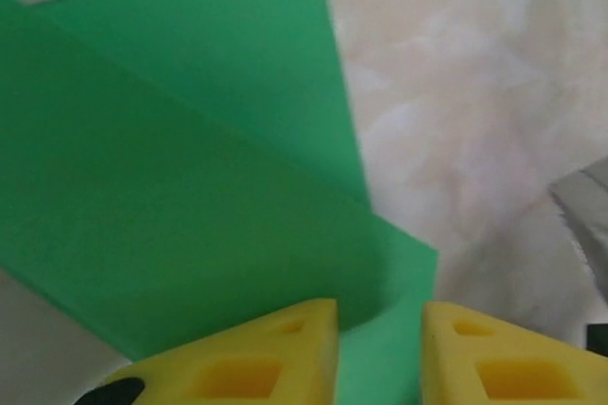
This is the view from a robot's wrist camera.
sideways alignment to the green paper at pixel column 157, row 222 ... left by 3.4 centimetres
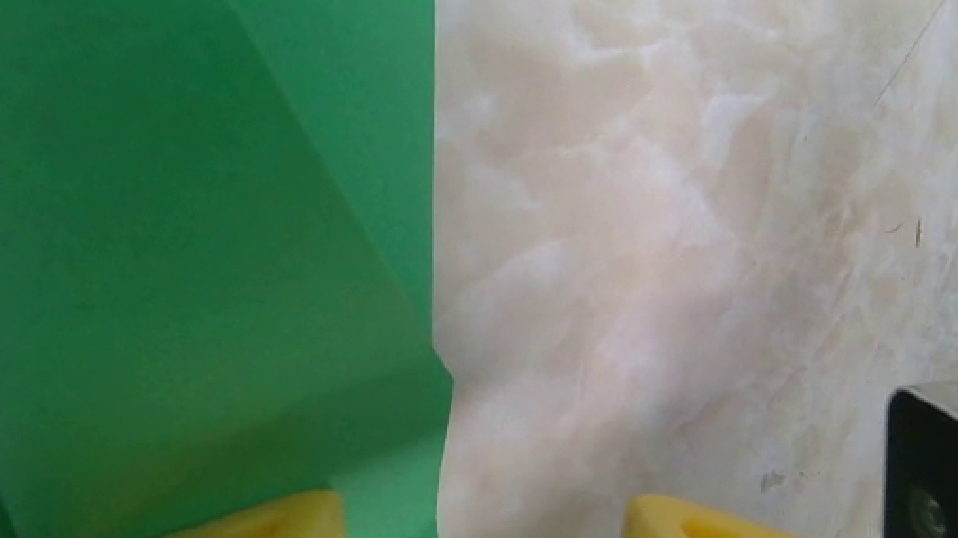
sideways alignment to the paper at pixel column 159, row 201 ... left by 2.9 centimetres
